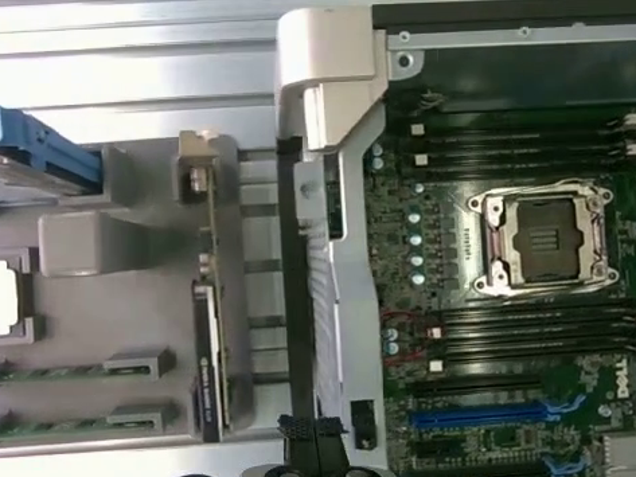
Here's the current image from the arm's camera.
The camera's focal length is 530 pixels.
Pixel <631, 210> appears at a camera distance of 15.0 in.
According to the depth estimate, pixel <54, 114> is 14.5 in from the camera.
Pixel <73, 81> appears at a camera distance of 14.6 in.
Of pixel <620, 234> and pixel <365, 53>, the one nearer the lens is pixel <365, 53>.
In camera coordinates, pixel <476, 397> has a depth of 14.5 in.
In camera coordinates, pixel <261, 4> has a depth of 15.1 in.
